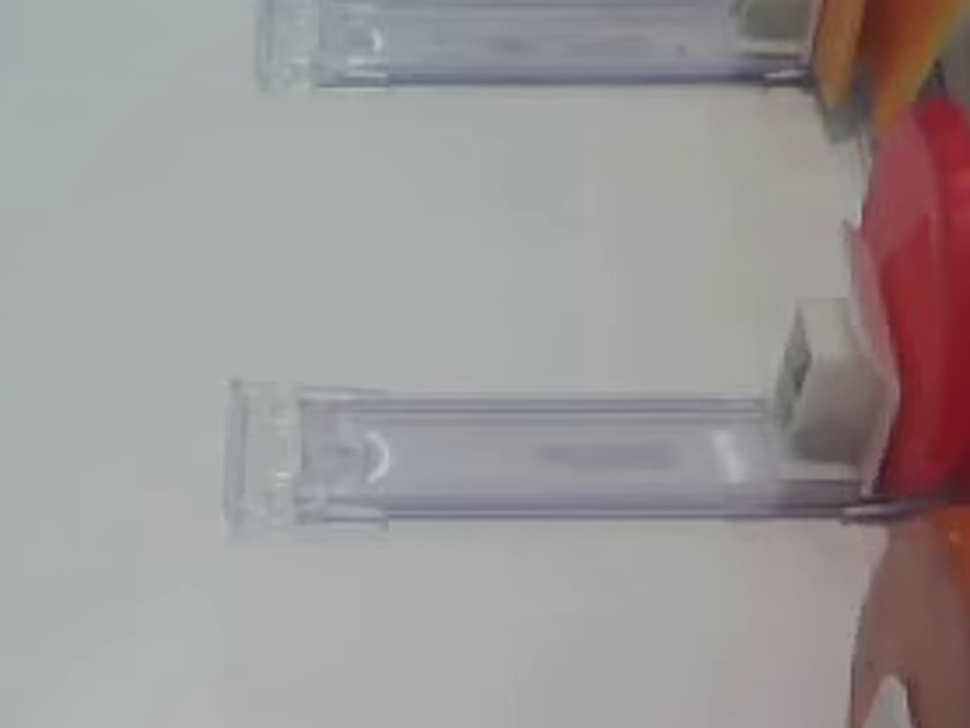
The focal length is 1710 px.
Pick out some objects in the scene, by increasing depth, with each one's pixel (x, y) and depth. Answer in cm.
- white plastic block: [838, 379]; 36.6 cm
- clear plastic rail: [295, 453]; 39.7 cm

